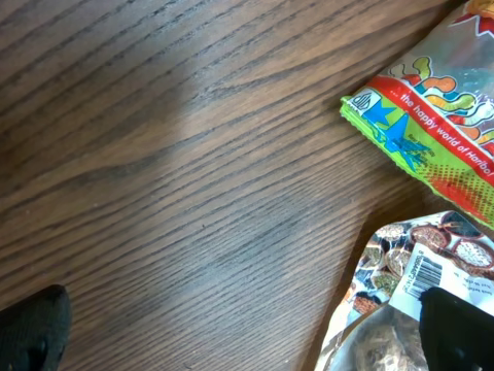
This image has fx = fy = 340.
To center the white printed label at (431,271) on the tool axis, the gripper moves 101 millimetres to the right and 45 millimetres down.
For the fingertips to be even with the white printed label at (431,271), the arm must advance 67 millimetres.
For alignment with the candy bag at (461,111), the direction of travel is right.
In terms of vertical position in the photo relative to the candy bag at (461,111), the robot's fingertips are further down.
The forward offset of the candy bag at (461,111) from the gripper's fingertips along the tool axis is 65 millimetres.
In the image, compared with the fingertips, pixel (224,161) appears higher.
